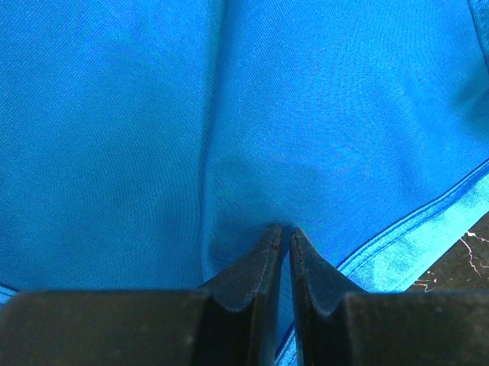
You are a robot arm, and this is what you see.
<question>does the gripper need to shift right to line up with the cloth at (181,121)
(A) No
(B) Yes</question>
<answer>A</answer>
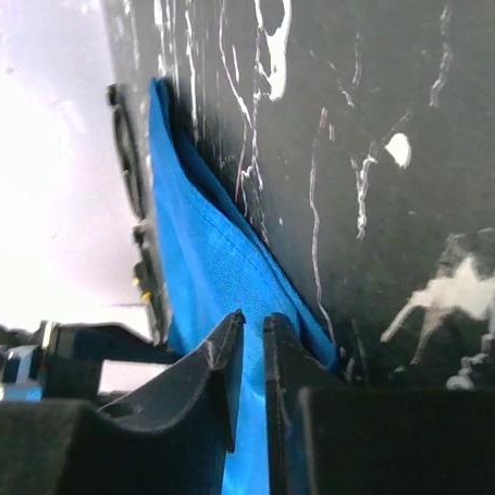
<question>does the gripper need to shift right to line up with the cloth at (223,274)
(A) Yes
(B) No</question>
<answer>B</answer>
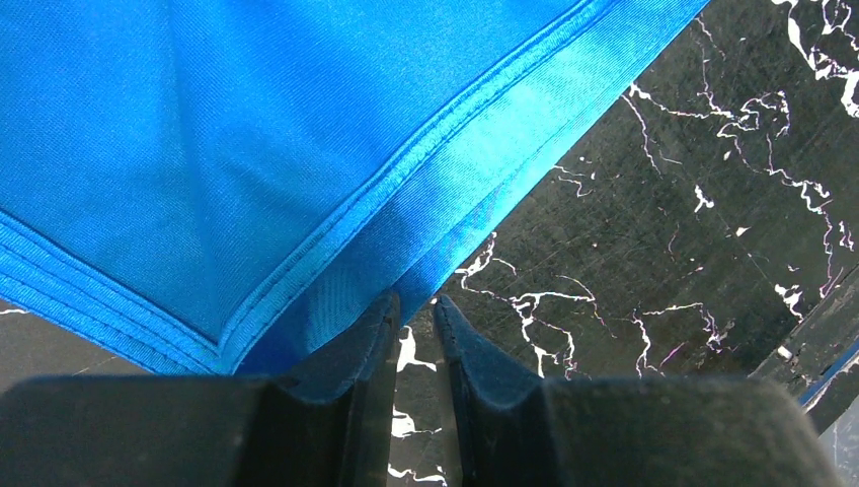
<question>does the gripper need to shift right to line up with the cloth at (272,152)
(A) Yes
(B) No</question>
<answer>B</answer>
